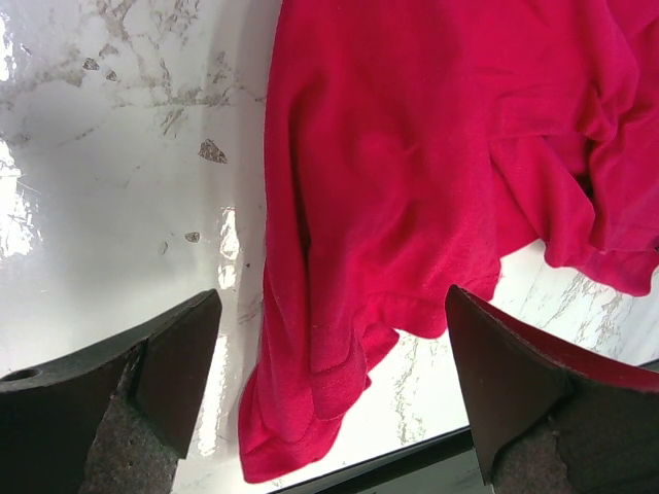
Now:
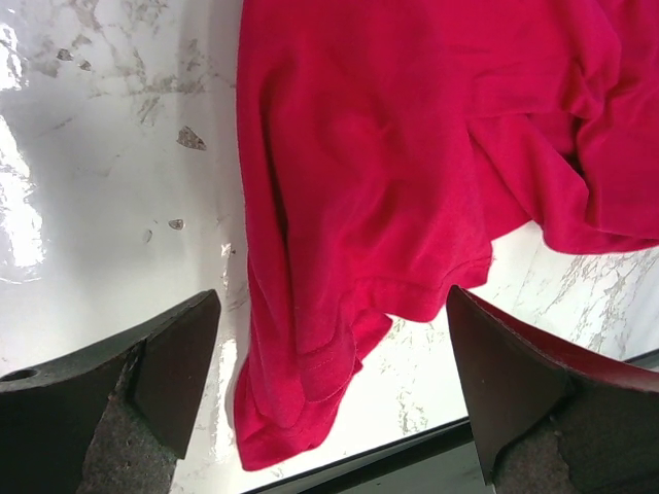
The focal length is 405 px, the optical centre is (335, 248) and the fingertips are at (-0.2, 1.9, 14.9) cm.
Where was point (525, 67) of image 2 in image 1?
[545, 89]
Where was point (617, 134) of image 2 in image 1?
[628, 158]
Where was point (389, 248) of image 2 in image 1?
[405, 266]
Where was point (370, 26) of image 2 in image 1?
[401, 45]
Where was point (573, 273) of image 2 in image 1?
[573, 289]
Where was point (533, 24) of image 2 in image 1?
[556, 47]
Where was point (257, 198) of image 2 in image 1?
[280, 215]
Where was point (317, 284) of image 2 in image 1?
[335, 304]
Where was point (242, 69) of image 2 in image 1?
[273, 85]
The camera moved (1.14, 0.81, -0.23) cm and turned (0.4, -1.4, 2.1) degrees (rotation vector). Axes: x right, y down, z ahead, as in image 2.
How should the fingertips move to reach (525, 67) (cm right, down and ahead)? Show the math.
Same point in image 1: (545, 89)
Lens distortion: small
Corrected for the turn = (545, 89) rotated by (-0.4, 1.4, -2.1) degrees = (551, 82)
Parallax in x = 551 - 525 = 26 px
Pixels from centre = 551 - 335 = 216 px
Depth = (focal length × move right - pixels from centre × move ahead) / parallax = (405 × 1.14 - 216 × (-0.23)) / 26 = (461.7 - (-49.68)) / 26 = 511.38 / 26 = 19.7 cm
Right of the camera ≈ 9.4 cm
Down from the camera ≈ -8.9 cm
Offset = (right, down, depth) - fingertips = (9.4, -8.9, 19.7) - (-0.2, 1.9, 14.9) = (9.6, -10.8, 4.8) cm
Between the fingers? no
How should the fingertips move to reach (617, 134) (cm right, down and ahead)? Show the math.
Same point in image 1: (628, 158)
Lens distortion: small
Corrected for the turn = (628, 158) rotated by (-0.4, 1.4, -2.1) degrees = (639, 148)
Parallax in x = 639 - 617 = 22 px
Pixels from centre = 639 - 335 = 304 px
Depth = (focal length × move right - pixels from centre × move ahead) / parallax = (405 × 1.14 - 304 × (-0.23)) / 22 = (461.7 - (-69.92)) / 22 = 531.62 / 22 = 24.2 cm
Right of the camera ≈ 17.1 cm
Down from the camera ≈ -6.9 cm
Offset = (right, down, depth) - fingertips = (17.1, -6.9, 24.2) - (-0.2, 1.9, 14.9) = (17.3, -8.8, 9.3) cm
Between the fingers? no
